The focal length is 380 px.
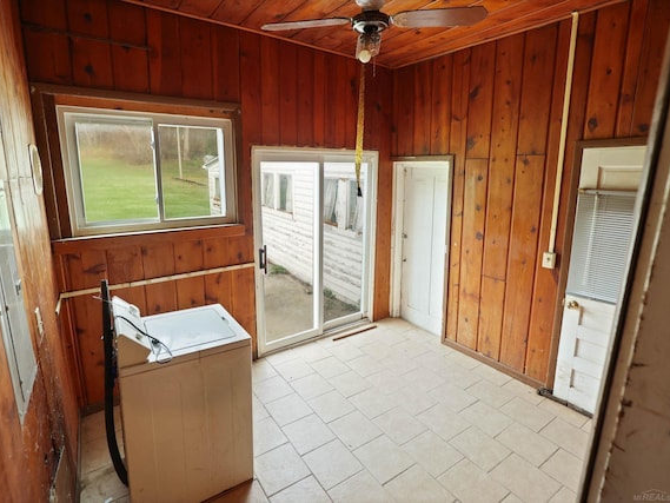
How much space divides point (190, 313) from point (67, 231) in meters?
1.09

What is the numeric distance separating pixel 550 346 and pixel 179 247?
10.3 feet

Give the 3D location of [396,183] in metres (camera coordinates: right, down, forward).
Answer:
(0.70, -0.79, 4.41)

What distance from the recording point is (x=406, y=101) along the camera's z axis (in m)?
4.07

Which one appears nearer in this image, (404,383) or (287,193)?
(404,383)

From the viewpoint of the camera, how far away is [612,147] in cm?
265

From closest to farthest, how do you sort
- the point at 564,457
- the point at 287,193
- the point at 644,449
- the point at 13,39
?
the point at 644,449 → the point at 13,39 → the point at 564,457 → the point at 287,193

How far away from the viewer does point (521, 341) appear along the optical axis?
3.40 meters

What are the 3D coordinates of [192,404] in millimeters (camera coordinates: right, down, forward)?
(-761, 816, 2001)

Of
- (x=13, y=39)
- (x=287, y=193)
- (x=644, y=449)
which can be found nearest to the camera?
(x=644, y=449)

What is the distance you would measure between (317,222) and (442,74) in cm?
188

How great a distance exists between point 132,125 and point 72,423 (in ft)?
6.86

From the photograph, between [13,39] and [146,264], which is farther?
[146,264]

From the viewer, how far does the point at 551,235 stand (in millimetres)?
3055

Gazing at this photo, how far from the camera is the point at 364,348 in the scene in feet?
13.1

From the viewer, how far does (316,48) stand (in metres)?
3.50

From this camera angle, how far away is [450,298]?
3996 mm

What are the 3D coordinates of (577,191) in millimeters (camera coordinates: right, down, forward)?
(1788, -443, 2868)

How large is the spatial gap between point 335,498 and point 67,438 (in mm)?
1554

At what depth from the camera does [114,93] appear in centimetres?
258

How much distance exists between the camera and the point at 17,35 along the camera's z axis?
84.6 inches

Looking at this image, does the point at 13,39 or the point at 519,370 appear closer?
the point at 13,39

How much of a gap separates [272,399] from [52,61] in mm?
2846
